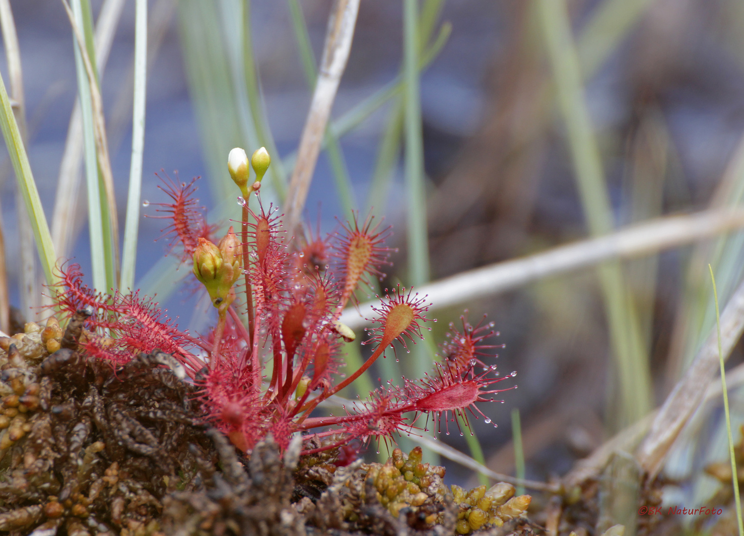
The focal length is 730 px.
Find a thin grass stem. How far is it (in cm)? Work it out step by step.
Location: (518, 449)
Edges: (515, 408), (521, 494)
Size in pixels = sqrt((521 - 515)^2 + (494 - 408)^2) = 86 px
True size: about 1.0 cm
Depth = focal length * true size / size in pixels = 730 * 1.0 / 86 = 8.5 cm
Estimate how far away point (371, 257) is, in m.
0.08
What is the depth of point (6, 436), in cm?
6.4
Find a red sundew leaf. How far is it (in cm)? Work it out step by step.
Location: (125, 322)
Edges: (61, 279), (199, 367)
Size in pixels = sqrt((199 - 61)^2 + (367 - 279)^2) = 164 px
True size: about 1.6 cm
Depth = focal length * true size / size in pixels = 730 * 1.6 / 164 = 7.1 cm
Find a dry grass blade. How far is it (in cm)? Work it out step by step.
Location: (479, 466)
Edges: (411, 437), (558, 491)
Size in pixels = sqrt((558 - 411)^2 + (491 - 437)^2) = 157 px
True size: about 1.9 cm
Depth = focal length * true size / size in pixels = 730 * 1.9 / 157 = 8.8 cm
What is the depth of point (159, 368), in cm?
6.7
